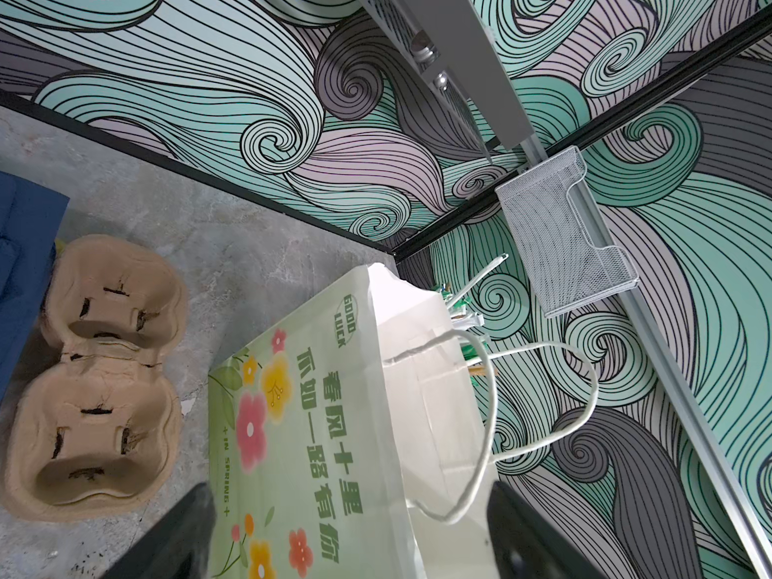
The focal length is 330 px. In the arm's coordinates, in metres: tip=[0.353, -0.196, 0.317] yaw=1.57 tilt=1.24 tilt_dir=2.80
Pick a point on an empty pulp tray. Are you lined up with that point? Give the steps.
Empty pulp tray: pixel (99, 379)
Going straight down, the gripper lands at: (83, 547)
Offset right in the image: about -0.043 m, ignoring height (the point only appears right of the landing spot because of the viewpoint)
Offset up in the image: about 0.103 m
Image right, in the arm's axes = (cos(yaw), sin(yaw)) = (cos(1.57), sin(1.57)) = (0.001, 1.000)
Image up, in the arm's axes = (-sin(yaw), cos(yaw)) = (-1.000, 0.001)
Move = offset right * image right + offset up * image up = -0.043 * (0.001, 1.000) + 0.103 * (-1.000, 0.001) = (-0.103, -0.043) m
Target = tip + move = (0.353, -0.196) + (-0.103, -0.043) = (0.250, -0.239) m
Length of the move = sqrt((-0.103)^2 + (-0.043)^2) = 0.112 m
Lined up (within 0.02 m)? 0.112 >= 0.02, so no
